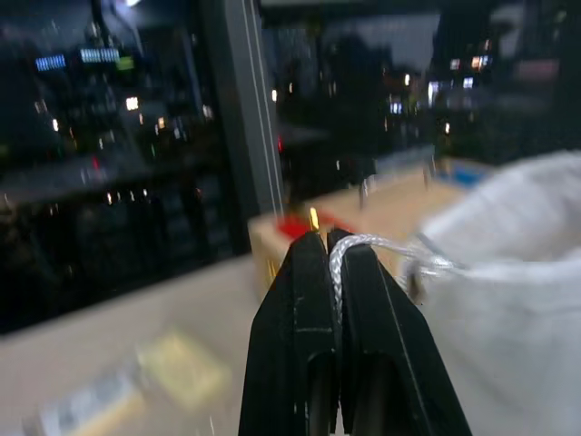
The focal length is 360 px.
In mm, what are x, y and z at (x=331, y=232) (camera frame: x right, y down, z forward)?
(10, 3, 90)

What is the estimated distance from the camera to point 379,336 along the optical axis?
0.060 meters

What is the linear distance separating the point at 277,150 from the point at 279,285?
745 millimetres

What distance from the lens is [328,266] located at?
7.6cm

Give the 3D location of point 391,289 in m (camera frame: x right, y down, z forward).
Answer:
(0.020, 0.014, 0.071)

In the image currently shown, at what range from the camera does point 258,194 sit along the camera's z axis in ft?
2.727

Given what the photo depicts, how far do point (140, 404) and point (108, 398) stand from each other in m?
0.042

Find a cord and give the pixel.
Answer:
[362, 239]

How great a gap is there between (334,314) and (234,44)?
78.9 cm

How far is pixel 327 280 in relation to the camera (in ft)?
0.234

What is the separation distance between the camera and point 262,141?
79.4cm

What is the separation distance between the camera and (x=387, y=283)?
72mm

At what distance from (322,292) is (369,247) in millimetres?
20

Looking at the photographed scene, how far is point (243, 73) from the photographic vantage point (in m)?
0.769

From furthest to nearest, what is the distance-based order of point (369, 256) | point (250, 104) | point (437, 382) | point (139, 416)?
point (250, 104) > point (139, 416) > point (369, 256) > point (437, 382)

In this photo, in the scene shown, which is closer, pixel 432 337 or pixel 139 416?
pixel 432 337

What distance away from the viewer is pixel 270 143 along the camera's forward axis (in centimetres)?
79.2

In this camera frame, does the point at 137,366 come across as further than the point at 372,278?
Yes
